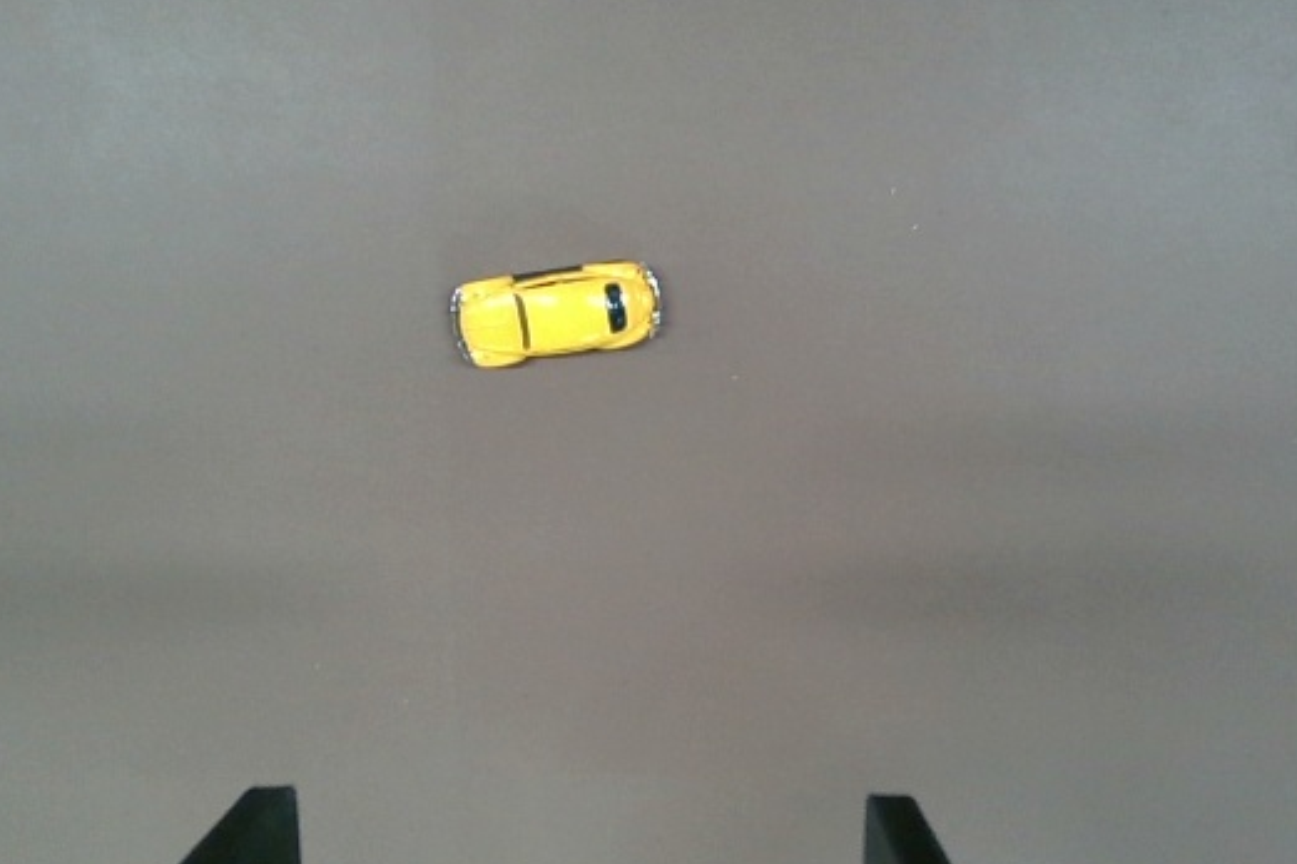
1. Would the yellow beetle car at (601, 305) make it through a 3 centimeters-wide passage? True or false?
false
2. What does the yellow beetle car at (601, 305) measure lengthwise?
approx. 11.3 centimeters
3. Please tell me the depth of the yellow beetle car at (601, 305) as seen from the camera.
approx. 50.6 centimeters
